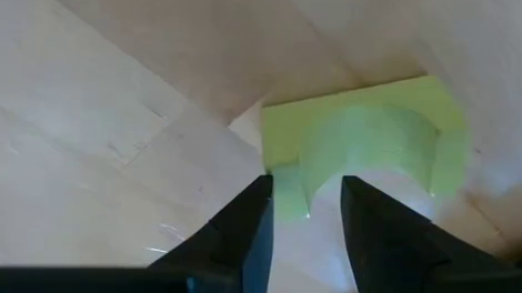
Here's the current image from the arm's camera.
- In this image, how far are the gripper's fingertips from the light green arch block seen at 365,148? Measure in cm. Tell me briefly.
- Estimated at 3 cm.
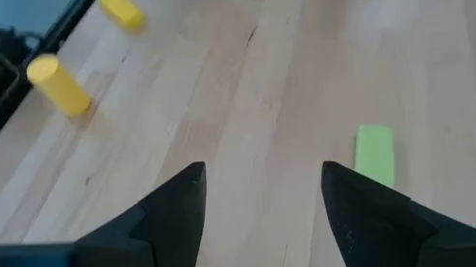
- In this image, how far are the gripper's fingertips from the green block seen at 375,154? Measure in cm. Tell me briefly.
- Estimated at 20 cm.
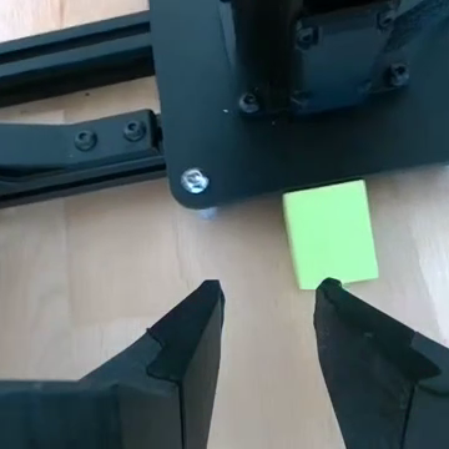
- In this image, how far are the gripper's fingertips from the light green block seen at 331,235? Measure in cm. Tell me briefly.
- Estimated at 5 cm.
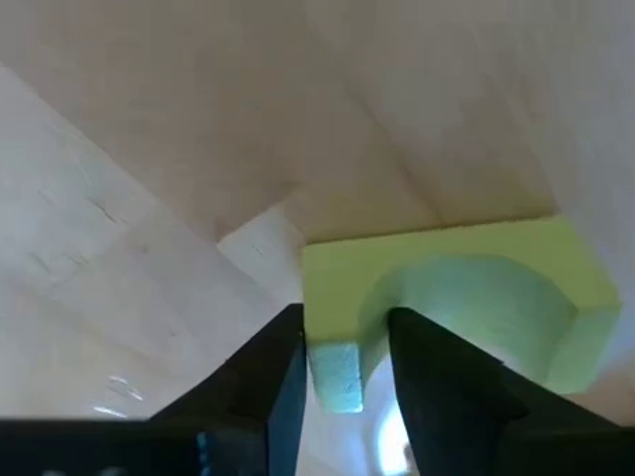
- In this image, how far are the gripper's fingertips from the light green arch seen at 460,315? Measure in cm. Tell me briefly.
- Estimated at 3 cm.
